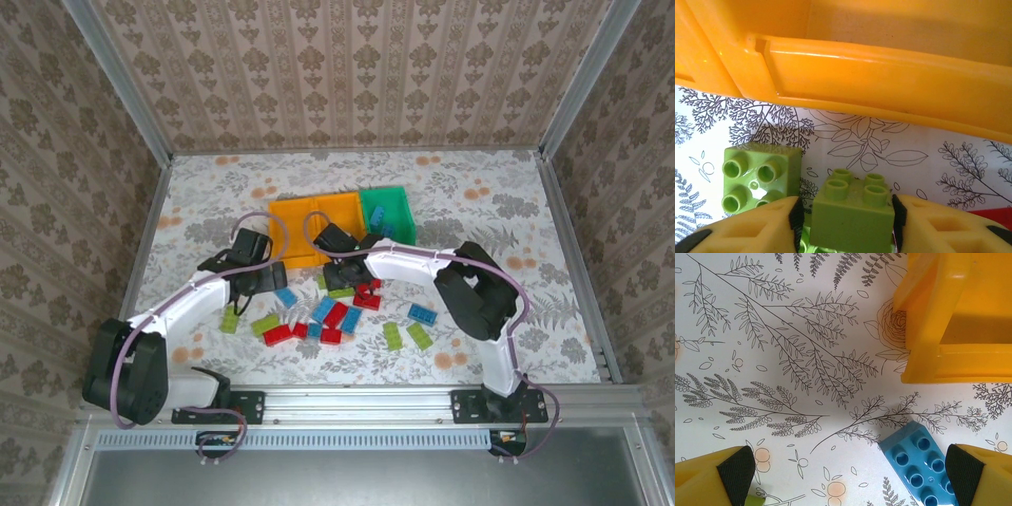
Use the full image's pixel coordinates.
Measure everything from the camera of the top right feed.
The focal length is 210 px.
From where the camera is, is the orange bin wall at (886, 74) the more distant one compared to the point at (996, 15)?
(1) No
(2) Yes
1
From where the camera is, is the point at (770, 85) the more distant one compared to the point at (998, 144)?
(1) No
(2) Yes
1
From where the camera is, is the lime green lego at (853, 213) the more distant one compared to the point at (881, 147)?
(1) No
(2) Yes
1
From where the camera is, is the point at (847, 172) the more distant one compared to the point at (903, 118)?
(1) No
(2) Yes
2
